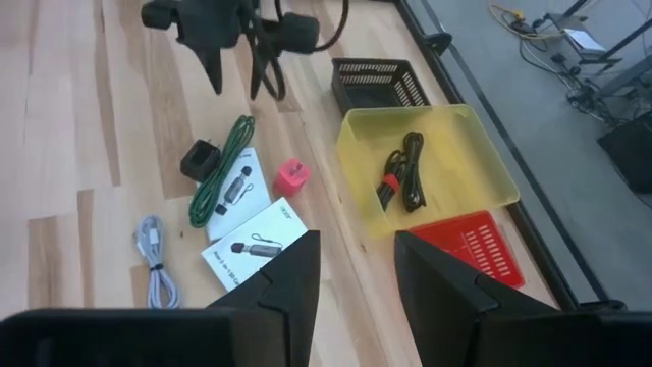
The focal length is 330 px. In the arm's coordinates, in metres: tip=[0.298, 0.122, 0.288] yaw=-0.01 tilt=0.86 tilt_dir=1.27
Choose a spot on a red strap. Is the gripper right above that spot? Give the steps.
Red strap: pixel (390, 179)
Where the gripper would land: (248, 316)
Error right in the picture ≈ 0.182 m
Error up in the picture ≈ 0.189 m
Picture right, in the arm's axes = (cos(yaw), sin(yaw)) = (cos(-0.01), sin(-0.01)) = (1.000, -0.010)
Picture up, in the arm's axes = (-sin(yaw), cos(yaw)) = (0.010, 1.000)
Move = error right × picture right + error up × picture up = 0.182 × (1.000, -0.010) + 0.189 × (0.010, 1.000) = (0.184, 0.187) m
Target = tip + move = (0.298, 0.122) + (0.184, 0.187) = (0.482, 0.309) m
Length of the move = √(0.184² + 0.187²) = 0.262 m
Lined up (within 0.02 m)? 0.262 ≥ 0.02, so no
